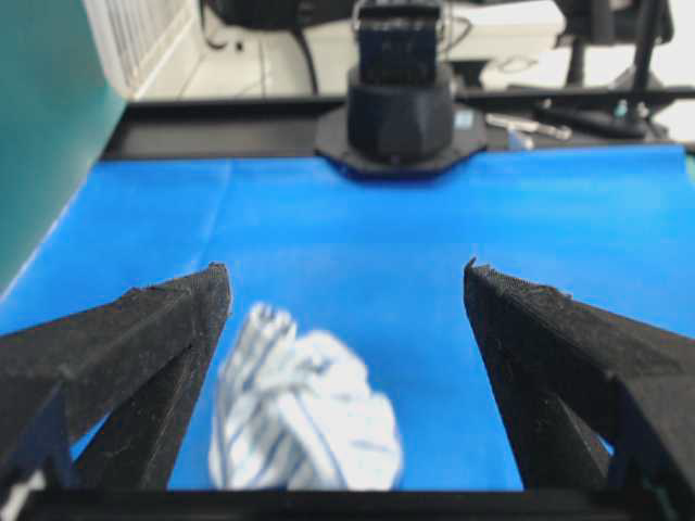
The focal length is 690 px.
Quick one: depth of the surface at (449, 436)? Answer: 0.482 meters.
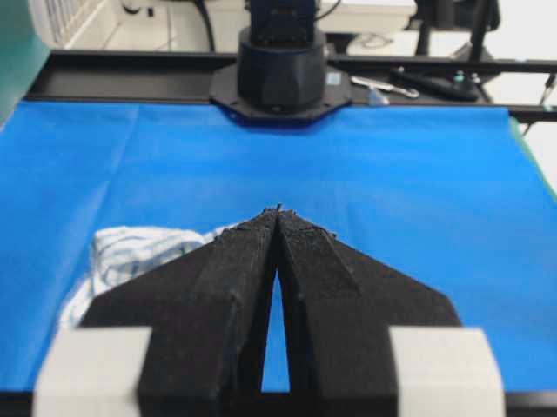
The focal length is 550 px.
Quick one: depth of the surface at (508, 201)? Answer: 0.623 meters.
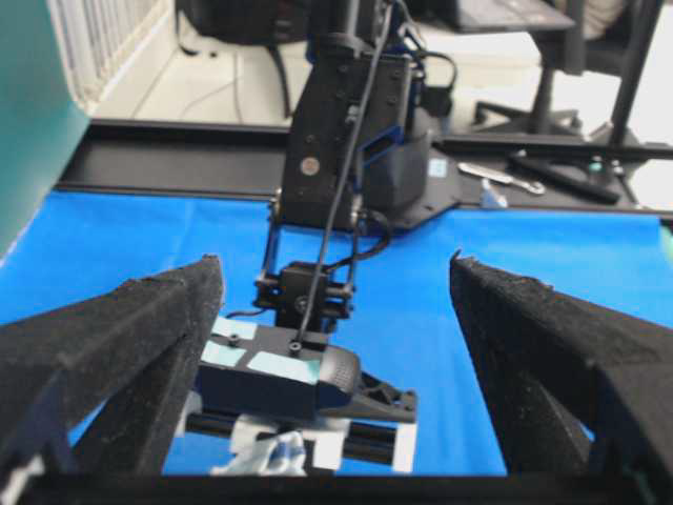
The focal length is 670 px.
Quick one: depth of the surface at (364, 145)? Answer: 0.405 meters.
